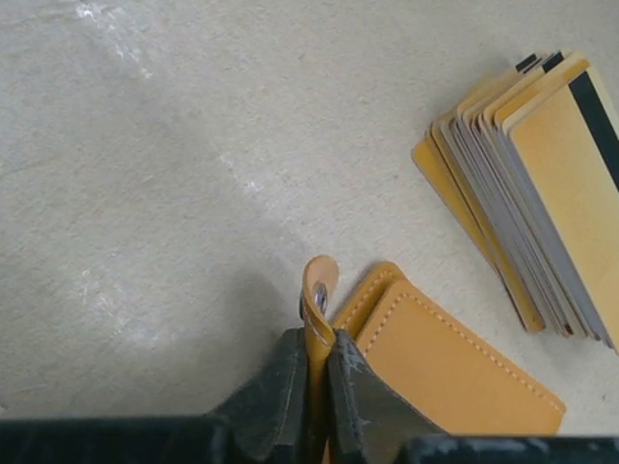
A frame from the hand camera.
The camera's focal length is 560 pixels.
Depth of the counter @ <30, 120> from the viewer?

13 centimetres

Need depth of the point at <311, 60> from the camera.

17 centimetres

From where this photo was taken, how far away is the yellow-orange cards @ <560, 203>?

17 centimetres

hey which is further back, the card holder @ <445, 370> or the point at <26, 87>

The card holder @ <445, 370>

